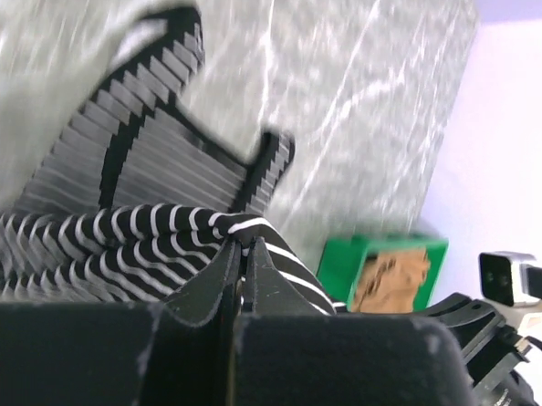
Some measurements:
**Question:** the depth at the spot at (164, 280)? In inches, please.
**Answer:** Its depth is about 6.2 inches.

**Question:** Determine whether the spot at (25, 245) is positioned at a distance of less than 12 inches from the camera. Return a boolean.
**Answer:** True

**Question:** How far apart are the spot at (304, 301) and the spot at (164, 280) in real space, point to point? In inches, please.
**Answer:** 3.7 inches

